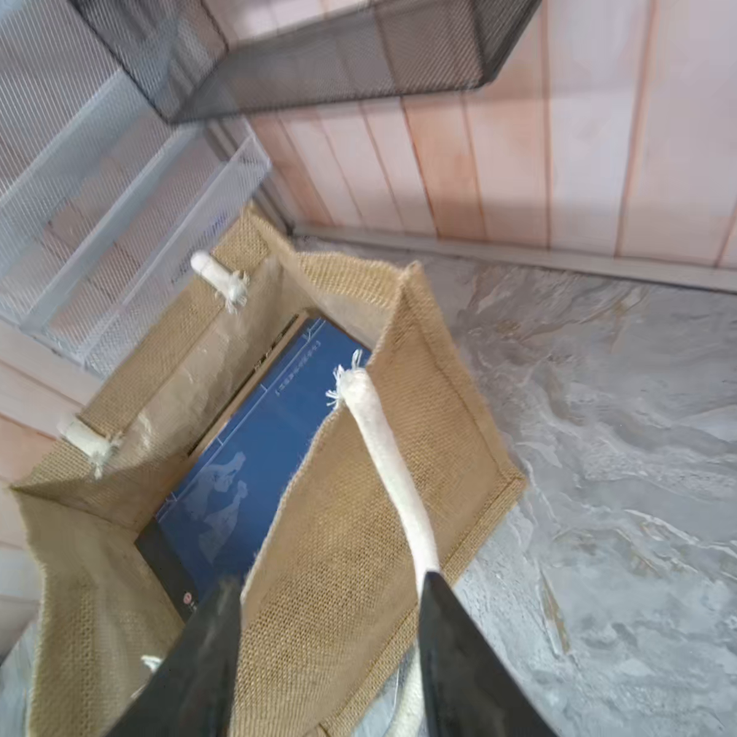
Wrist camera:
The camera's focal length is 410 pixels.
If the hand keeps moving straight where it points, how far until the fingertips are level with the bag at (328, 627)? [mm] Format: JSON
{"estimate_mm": 79}

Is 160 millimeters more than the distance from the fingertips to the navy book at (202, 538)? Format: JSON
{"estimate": false}

